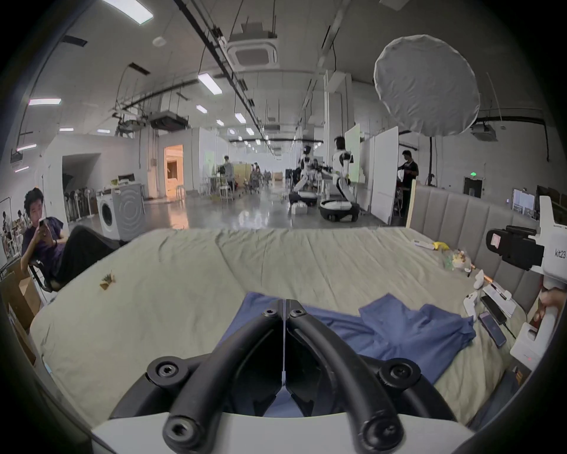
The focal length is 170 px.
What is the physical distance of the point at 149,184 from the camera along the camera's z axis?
18.171ft

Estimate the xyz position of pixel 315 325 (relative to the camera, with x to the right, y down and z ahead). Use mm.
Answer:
(16, 48, 74)

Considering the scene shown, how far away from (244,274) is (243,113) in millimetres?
7892

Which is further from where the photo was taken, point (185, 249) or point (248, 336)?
point (185, 249)

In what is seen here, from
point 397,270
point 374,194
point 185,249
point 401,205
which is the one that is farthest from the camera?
point 401,205

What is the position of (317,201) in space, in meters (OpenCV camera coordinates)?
(0.897, -0.699, 4.416)

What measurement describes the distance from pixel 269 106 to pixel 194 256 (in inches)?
318.54

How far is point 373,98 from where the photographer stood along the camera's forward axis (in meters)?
5.224

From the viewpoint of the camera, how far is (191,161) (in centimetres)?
608.4

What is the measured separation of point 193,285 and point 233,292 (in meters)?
0.147

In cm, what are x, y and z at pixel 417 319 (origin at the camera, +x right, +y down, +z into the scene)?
(38.3, 26.1, 33.3)

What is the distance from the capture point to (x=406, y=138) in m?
6.414

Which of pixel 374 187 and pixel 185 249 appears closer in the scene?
pixel 185 249

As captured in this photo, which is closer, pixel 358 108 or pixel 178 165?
pixel 358 108

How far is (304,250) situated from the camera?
2.533ft

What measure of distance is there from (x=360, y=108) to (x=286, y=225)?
6.456 meters

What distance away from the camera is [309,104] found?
5.943 m

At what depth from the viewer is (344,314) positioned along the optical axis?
0.397 metres

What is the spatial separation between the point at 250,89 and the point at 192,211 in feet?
18.801

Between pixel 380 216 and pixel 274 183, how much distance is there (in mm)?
4758

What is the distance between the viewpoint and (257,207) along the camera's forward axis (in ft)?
13.872

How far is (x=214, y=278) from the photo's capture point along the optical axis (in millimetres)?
540

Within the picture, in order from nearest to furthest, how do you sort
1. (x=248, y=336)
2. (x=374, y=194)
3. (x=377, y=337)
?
(x=248, y=336)
(x=377, y=337)
(x=374, y=194)
